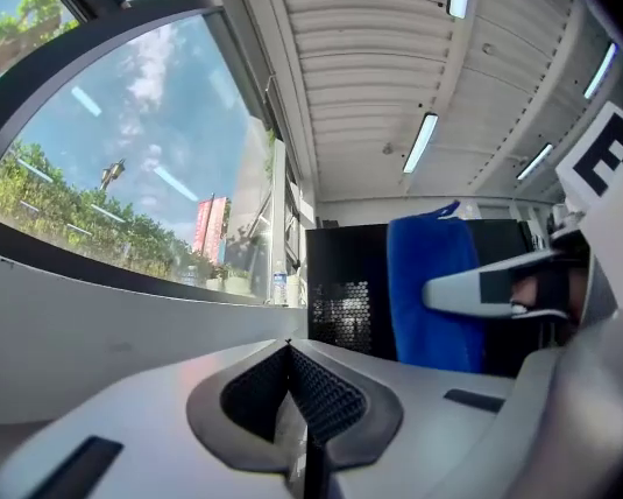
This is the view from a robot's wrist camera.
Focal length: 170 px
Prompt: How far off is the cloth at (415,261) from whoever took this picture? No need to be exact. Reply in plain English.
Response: Looks like 14 cm.

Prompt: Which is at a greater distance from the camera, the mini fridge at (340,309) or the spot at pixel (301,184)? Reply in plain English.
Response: The farther one is the spot at pixel (301,184).

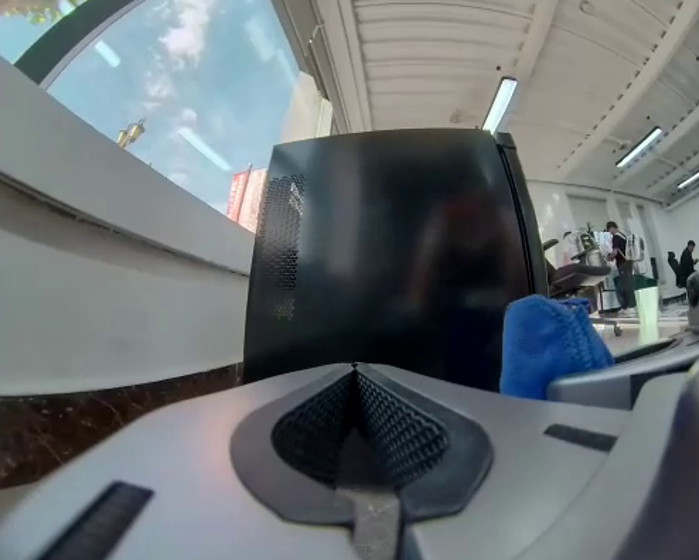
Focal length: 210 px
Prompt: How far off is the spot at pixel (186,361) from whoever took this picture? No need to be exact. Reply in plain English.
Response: Looks like 30 cm.

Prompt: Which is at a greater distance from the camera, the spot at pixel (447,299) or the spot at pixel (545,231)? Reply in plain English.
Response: The farther one is the spot at pixel (545,231).

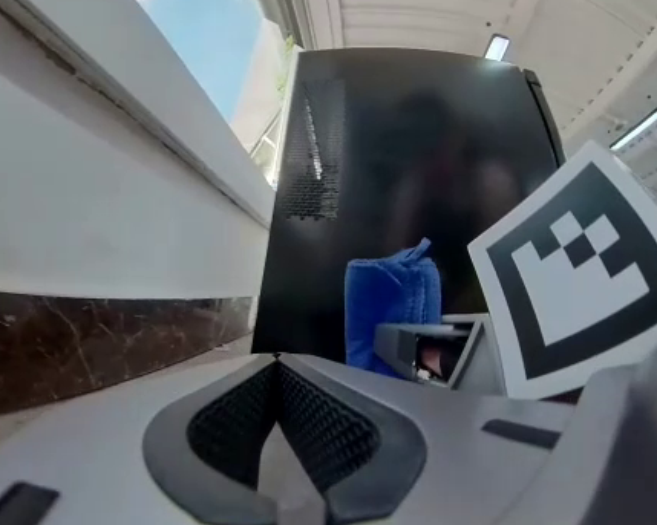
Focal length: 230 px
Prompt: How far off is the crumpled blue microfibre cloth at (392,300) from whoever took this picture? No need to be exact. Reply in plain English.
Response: Looks like 20 cm.

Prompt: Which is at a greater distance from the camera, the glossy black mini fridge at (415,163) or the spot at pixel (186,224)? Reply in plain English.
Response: The farther one is the spot at pixel (186,224).

